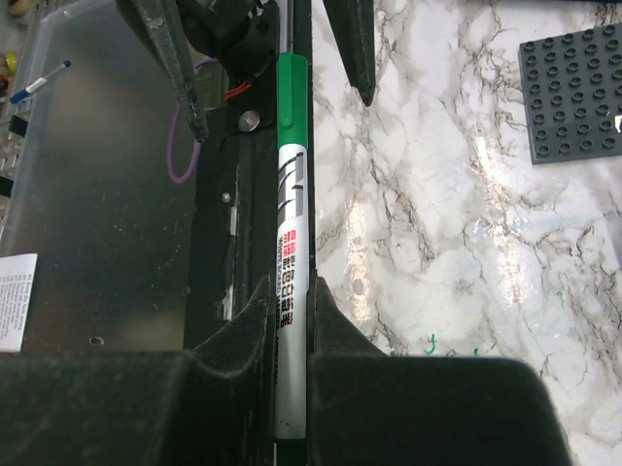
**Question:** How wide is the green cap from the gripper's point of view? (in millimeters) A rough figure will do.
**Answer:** 11mm.

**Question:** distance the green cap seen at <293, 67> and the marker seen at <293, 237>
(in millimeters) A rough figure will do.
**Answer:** 65mm.

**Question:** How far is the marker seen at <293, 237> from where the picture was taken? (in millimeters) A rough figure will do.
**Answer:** 121mm.

